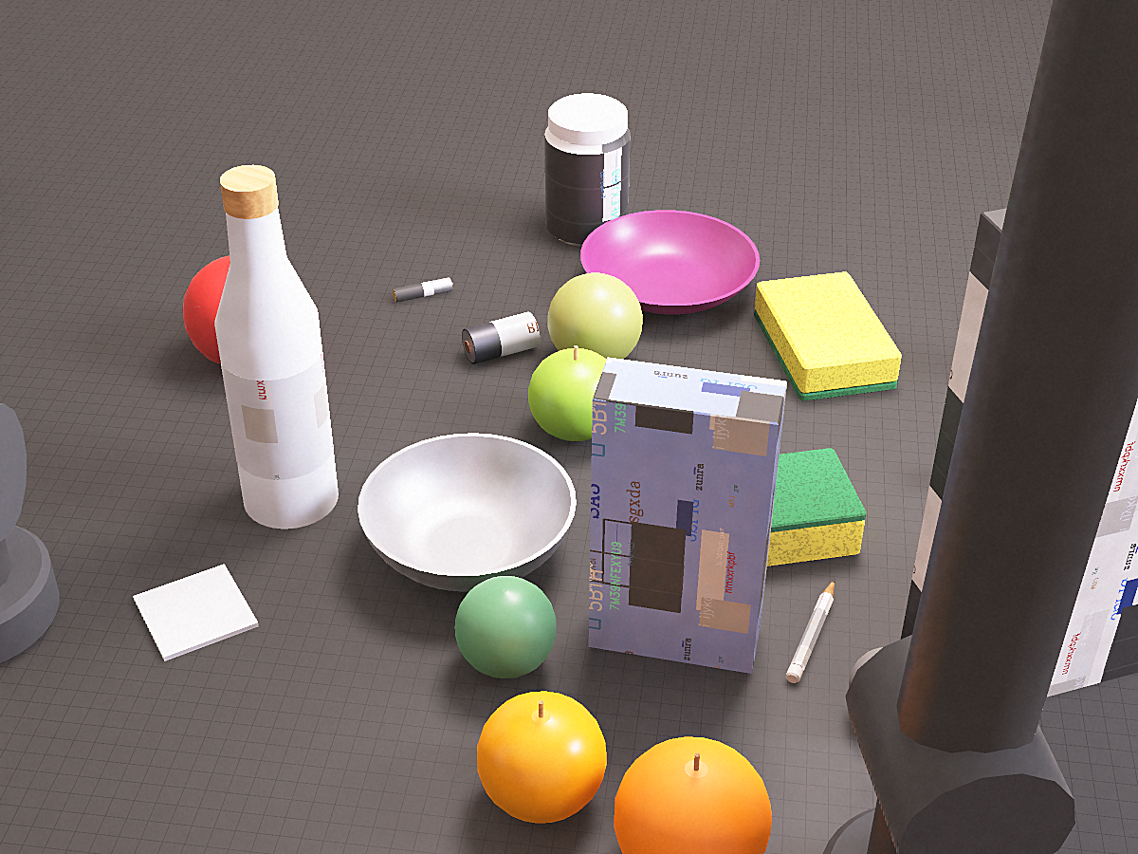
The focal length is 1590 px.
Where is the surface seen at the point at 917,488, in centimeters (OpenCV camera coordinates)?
(22.5, 3.9, 102.8)

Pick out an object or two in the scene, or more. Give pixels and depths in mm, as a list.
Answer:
- bottle [272,363]: 917 mm
- ball [505,627]: 860 mm

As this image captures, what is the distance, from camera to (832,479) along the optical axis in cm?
98.1

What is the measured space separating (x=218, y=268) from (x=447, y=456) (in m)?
0.23

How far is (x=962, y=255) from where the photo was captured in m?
1.25

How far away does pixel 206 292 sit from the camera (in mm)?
1082

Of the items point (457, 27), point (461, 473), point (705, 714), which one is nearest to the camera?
point (705, 714)

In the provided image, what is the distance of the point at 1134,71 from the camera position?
46.6cm

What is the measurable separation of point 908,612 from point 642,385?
0.21m

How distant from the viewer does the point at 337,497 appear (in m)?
1.01

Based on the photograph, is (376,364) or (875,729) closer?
(875,729)

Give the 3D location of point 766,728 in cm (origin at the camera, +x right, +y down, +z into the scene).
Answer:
(10.8, 16.4, 86.9)

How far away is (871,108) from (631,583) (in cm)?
72.2

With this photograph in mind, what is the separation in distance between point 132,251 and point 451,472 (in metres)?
0.40

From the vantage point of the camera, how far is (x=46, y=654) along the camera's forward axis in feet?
2.98

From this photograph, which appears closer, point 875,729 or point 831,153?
point 875,729

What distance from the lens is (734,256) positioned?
1.22 metres

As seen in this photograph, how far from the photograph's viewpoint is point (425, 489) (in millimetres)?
1002
